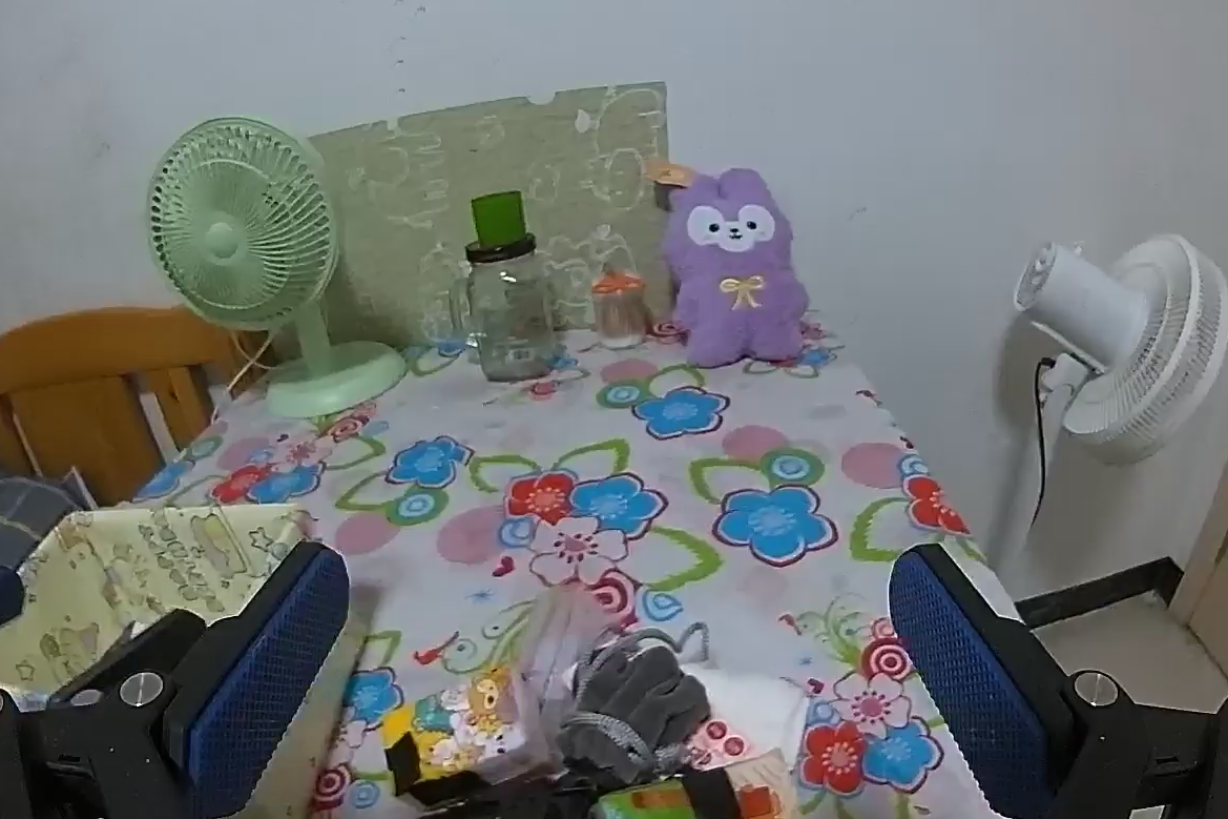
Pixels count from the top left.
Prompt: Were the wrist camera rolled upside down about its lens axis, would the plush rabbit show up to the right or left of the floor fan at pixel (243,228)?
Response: left

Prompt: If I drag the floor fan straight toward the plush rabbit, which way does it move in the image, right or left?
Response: right

